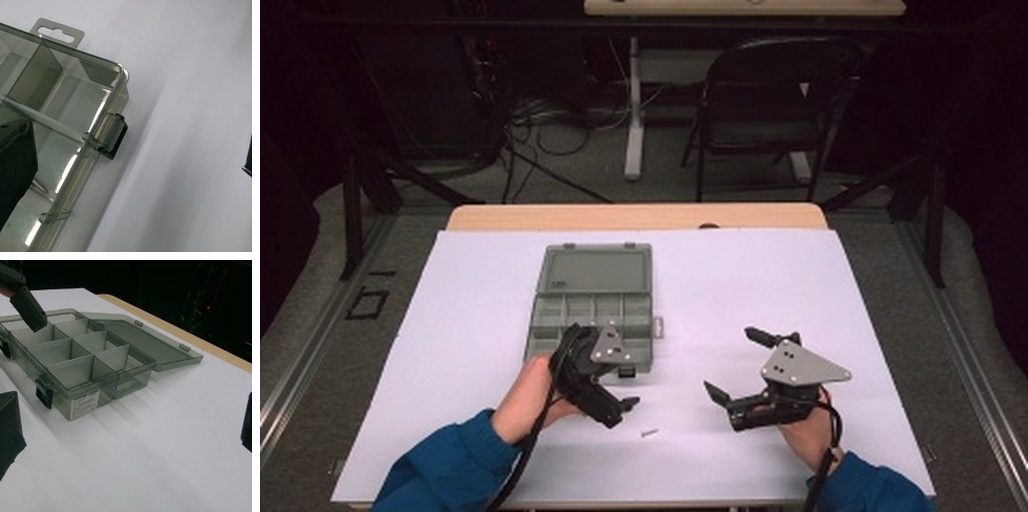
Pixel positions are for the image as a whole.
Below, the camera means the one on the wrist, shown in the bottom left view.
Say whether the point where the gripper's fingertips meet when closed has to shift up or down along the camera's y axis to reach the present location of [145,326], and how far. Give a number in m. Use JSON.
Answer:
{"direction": "up", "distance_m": 0.131}

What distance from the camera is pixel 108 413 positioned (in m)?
0.258

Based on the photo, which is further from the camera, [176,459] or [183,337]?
[183,337]

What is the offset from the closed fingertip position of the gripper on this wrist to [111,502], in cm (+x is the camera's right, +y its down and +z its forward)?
(-1.3, 8.5, 6.7)

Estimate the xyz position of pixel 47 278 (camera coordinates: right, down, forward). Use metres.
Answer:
(-0.389, -0.535, 1.105)

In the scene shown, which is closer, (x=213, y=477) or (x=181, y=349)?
(x=213, y=477)

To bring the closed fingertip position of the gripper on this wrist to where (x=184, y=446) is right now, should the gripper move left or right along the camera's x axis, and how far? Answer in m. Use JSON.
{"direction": "right", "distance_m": 0.058}

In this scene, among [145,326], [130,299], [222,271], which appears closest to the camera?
[145,326]

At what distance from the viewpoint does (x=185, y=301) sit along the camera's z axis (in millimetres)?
1687

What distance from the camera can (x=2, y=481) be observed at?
17.4 centimetres

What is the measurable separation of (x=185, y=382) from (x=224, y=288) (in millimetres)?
1816

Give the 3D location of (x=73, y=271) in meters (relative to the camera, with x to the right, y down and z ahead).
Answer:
(-0.285, -0.611, 1.201)

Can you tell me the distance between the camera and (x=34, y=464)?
191mm

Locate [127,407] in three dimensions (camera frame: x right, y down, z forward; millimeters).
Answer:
(1, 26, 272)

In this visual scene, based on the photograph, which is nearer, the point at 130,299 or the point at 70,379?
the point at 70,379

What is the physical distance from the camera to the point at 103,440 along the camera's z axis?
0.227m

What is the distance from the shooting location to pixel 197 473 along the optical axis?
0.217 metres

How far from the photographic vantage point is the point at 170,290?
5.240 ft

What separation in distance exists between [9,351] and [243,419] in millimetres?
312

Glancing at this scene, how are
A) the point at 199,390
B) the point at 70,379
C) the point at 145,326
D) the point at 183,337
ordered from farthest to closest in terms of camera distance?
the point at 183,337
the point at 145,326
the point at 199,390
the point at 70,379

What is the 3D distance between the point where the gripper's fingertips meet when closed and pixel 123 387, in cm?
15.9

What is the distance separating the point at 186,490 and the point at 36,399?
0.180 metres

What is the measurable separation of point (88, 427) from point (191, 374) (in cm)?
19.9

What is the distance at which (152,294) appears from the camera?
1.583 meters

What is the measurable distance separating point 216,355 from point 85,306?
0.309 metres

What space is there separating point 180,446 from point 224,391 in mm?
142

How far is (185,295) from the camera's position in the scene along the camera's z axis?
1.641 m
